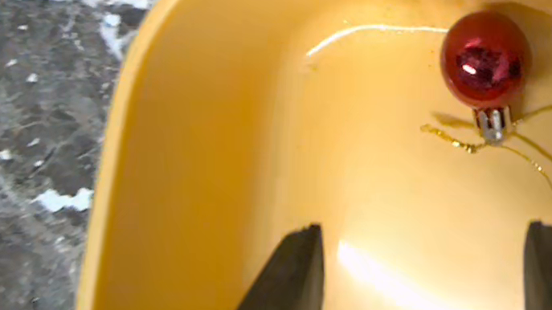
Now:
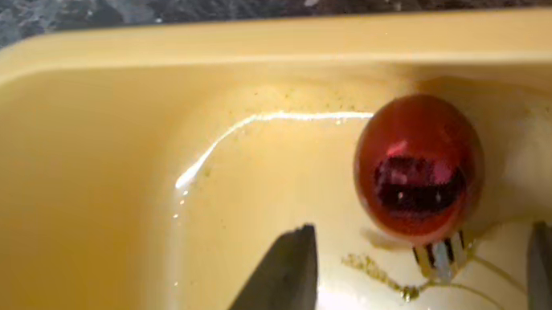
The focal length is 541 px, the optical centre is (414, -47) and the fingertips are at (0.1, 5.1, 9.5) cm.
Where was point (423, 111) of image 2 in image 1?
[492, 20]
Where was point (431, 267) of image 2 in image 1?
[488, 130]
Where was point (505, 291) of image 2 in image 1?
[536, 155]
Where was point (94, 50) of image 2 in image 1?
out of view
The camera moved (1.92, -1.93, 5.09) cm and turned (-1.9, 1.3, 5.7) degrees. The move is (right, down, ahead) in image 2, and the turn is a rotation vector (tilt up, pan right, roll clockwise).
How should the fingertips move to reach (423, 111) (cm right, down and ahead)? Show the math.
Match in image 1: (492, 20)
Lens distortion: small
With the camera's turn undone = (492, 20) rotated by (1.9, -1.3, -5.7) degrees = (485, -6)
Shift in y = -6 - 111 = -117 px
Pixels from centre = -6 - (-47) = 41 px
Depth = (focal length × move down - pixels from centre × move ahead) / shift = (541 × (-1.93) - 41 × 5.09) / (-117) = (-1044.13 - 208.69) / (-117) = -1252.82 / (-117) = 10.7 cm
Right of the camera ≈ 0.2 cm
Down from the camera ≈ 2.9 cm
From the fingertips = (right, down, depth) - fingertips = (0.2, 2.9, 10.7) - (0.1, 5.1, 9.5) = (0.1, -2.2, 1.2) cm
Would the fingertips close on that exact spot? no
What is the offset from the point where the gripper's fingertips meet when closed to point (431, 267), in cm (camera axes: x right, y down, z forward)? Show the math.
Match in image 1: (488, 130)
Lens distortion: small
With the camera's turn undone = (488, 130) rotated by (1.9, -1.3, -5.7) degrees = (491, 102)
Shift in y = 102 - 267 = -165 px
Pixels from centre = 102 - (-47) = 149 px
Depth = (focal length × move down - pixels from centre × move ahead) / shift = (541 × (-1.93) - 149 × 5.09) / (-165) = (-1044.13 - 758.41) / (-165) = -1802.54 / (-165) = 10.9 cm
Right of the camera ≈ 0.3 cm
Down from the camera ≈ 5.9 cm
From the fingertips = (right, down, depth) - fingertips = (0.3, 5.9, 10.9) - (0.1, 5.1, 9.5) = (0.2, 0.8, 1.4) cm
Would the fingertips close on that exact spot? maybe
